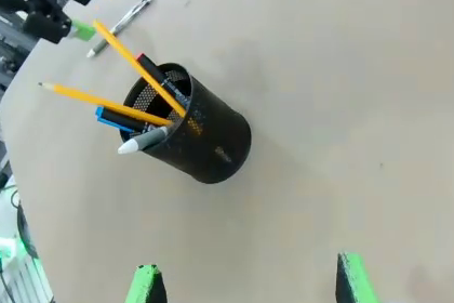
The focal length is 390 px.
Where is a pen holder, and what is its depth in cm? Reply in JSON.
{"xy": [207, 145], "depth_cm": 33.2}
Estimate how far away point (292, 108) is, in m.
0.366
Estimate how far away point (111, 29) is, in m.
0.569
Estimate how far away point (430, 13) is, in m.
0.320
